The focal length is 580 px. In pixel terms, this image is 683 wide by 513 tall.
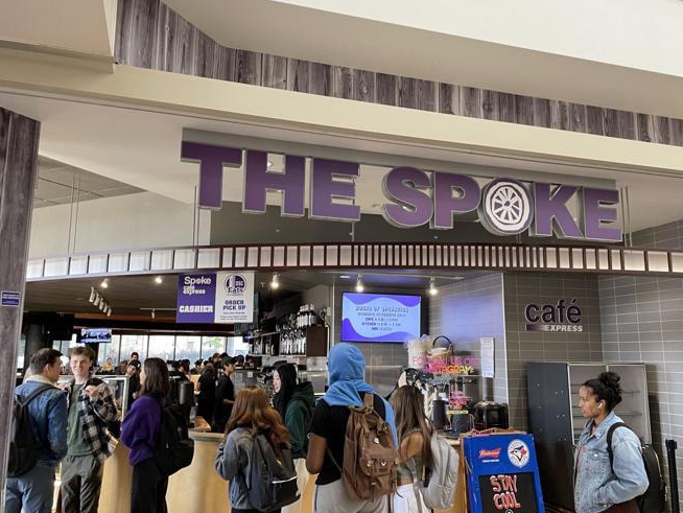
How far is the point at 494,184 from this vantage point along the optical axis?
4.14m

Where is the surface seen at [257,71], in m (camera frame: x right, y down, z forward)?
(-0.55, -1.20, 3.78)

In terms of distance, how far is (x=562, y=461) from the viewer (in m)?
6.15

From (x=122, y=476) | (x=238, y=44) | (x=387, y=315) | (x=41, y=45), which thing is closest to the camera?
(x=41, y=45)

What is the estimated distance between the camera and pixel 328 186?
378cm

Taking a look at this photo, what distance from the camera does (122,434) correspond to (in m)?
4.26

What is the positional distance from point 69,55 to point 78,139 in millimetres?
923

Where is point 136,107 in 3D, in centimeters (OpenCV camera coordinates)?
(-113, -82, 321)

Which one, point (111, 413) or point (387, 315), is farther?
point (387, 315)

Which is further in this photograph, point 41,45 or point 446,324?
point 446,324

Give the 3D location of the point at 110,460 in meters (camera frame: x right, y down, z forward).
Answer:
(-2.07, 1.83, 5.21)

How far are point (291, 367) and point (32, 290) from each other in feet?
29.0

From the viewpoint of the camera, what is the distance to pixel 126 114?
3.34 metres

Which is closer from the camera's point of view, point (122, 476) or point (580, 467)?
point (580, 467)

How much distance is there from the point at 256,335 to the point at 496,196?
30.6ft

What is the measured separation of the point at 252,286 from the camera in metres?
6.53

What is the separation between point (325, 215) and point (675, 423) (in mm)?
4885

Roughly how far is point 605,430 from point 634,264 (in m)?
2.21

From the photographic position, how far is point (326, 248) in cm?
527

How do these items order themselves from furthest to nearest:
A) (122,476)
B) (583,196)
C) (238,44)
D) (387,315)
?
(387,315) > (122,476) > (583,196) > (238,44)

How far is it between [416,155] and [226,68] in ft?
4.47

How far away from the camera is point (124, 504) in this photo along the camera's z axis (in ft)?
16.7

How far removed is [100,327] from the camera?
793 inches
